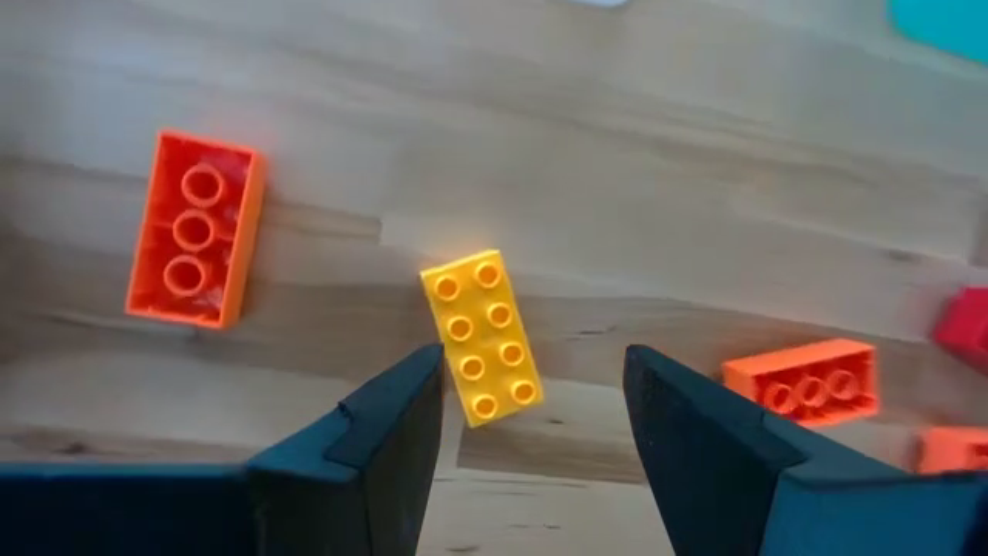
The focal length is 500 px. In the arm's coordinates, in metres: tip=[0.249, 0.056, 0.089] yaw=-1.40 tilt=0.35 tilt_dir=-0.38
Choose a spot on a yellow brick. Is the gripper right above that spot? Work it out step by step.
Yellow brick: at (468, 284)
Where the gripper would land: (482, 320)
Gap right in the picture: about -0.006 m
Gap up in the picture: about 0.013 m
Picture right, in the arm's axes = (cos(yaw), sin(yaw)) = (cos(-1.40), sin(-1.40)) = (0.170, -0.985)
Picture up, in the arm's axes = (-sin(yaw), cos(yaw)) = (0.985, 0.170)
Move = gap right * picture right + gap up * picture up = -0.006 * (0.170, -0.985) + 0.013 * (0.985, 0.170) = (0.012, 0.008) m
Goal = tip + move = (0.249, 0.056) + (0.012, 0.008) = (0.261, 0.064) m
Distance to move = sqrt(0.012^2 + 0.008^2) = 0.014 m
Lined up (within 0.02 m)? 0.014 < 0.02, so yes
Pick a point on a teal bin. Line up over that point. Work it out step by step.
Teal bin: at (942, 25)
Where the gripper would land: (482, 320)
Gap right in the picture: about 0.232 m
Gap up in the picture: about 0.137 m
Picture right, in the arm's axes = (cos(yaw), sin(yaw)) = (cos(-1.40), sin(-1.40)) = (0.170, -0.985)
Picture up, in the arm's axes = (-sin(yaw), cos(yaw)) = (0.985, 0.170)
Move = gap right * picture right + gap up * picture up = 0.232 * (0.170, -0.985) + 0.137 * (0.985, 0.170) = (0.174, -0.205) m
Goal = tip + move = (0.249, 0.056) + (0.174, -0.205) = (0.423, -0.149) m
Distance to move = sqrt(0.174^2 + (-0.205)^2) = 0.269 m
Lined up before moving (within 0.02 m)? 0.269 >= 0.02, so no
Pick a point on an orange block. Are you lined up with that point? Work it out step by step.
Orange block: at (193, 254)
Where the gripper would land: (482, 320)
Gap right in the picture: about -0.104 m
Gap up in the picture: about 0.026 m
Picture right, in the arm's axes = (cos(yaw), sin(yaw)) = (cos(-1.40), sin(-1.40)) = (0.170, -0.985)
Picture up, in the arm's axes = (-sin(yaw), cos(yaw)) = (0.985, 0.170)
Move = gap right * picture right + gap up * picture up = -0.104 * (0.170, -0.985) + 0.026 * (0.985, 0.170) = (0.008, 0.107) m
Goal = tip + move = (0.249, 0.056) + (0.008, 0.107) = (0.257, 0.163) m
Distance to move = sqrt(0.008^2 + 0.107^2) = 0.107 m
Lined up (within 0.02 m)? 0.107 >= 0.02, so no
